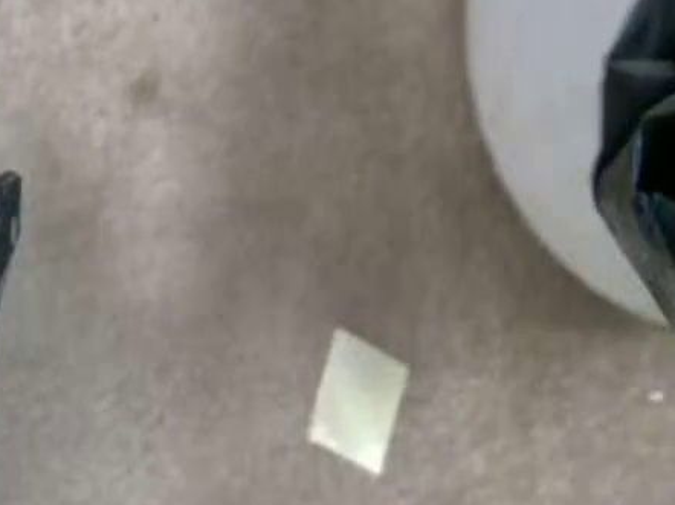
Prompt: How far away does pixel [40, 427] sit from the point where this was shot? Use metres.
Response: around 0.339 metres

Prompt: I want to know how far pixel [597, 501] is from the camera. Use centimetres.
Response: around 34.8 centimetres

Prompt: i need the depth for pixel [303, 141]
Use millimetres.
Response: around 367 millimetres

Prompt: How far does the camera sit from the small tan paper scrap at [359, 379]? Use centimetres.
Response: around 34.8 centimetres

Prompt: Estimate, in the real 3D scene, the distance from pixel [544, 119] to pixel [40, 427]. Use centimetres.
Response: around 24.1 centimetres

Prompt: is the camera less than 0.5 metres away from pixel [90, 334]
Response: yep

